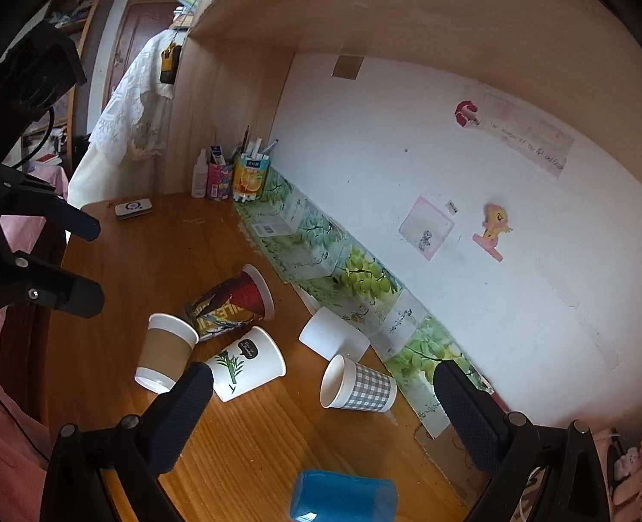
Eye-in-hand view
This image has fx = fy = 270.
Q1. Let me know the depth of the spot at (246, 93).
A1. 58.2 centimeters

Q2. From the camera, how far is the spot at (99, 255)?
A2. 38.8 centimeters

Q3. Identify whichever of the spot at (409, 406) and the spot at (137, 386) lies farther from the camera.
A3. the spot at (409, 406)

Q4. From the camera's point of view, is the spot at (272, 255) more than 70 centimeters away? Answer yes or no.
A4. no

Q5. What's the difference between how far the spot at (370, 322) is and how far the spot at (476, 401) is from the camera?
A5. 39.5 centimeters

